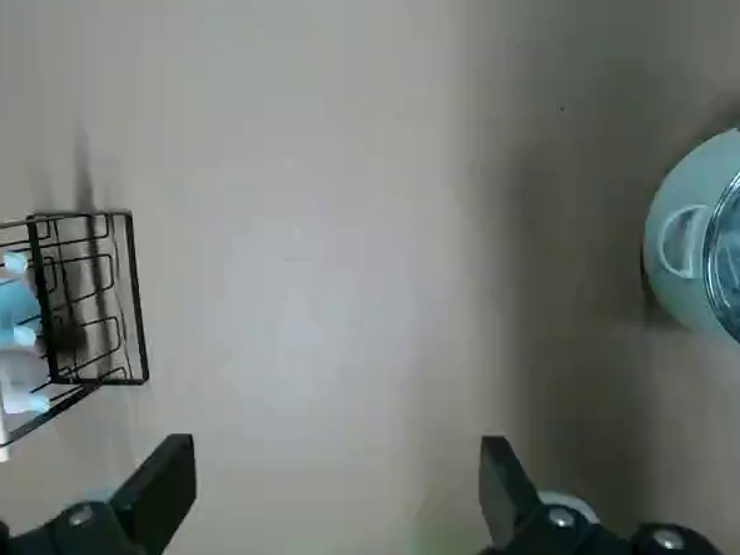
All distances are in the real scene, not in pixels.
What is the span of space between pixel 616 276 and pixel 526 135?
0.671 feet

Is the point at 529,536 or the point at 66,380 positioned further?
the point at 66,380

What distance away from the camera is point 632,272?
0.594 m

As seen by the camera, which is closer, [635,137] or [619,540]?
[619,540]

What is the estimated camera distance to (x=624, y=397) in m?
0.620

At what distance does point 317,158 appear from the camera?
593 mm

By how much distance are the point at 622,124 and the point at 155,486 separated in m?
0.614

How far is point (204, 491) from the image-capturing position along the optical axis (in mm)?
678

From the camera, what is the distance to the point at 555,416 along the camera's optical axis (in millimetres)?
630

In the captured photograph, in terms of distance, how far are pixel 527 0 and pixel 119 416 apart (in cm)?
74.0

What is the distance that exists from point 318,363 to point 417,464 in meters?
0.192

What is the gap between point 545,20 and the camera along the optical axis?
1.817ft

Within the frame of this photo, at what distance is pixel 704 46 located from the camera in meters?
0.549

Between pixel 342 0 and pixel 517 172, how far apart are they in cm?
28.6

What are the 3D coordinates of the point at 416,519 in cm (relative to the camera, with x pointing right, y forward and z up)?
(6.4, 66.6, -33.6)

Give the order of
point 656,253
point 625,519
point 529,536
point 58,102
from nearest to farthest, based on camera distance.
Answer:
point 529,536, point 656,253, point 58,102, point 625,519

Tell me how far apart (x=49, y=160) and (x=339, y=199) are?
14.75 inches

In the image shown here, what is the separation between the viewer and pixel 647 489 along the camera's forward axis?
2.094ft

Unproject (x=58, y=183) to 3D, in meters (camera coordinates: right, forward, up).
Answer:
(-0.400, 0.616, 0.120)

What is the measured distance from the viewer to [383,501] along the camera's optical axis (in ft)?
2.180

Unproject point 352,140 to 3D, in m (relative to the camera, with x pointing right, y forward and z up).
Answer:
(-0.021, 0.587, 0.164)

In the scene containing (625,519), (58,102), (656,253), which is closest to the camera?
(656,253)

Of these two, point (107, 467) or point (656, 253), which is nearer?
point (656, 253)
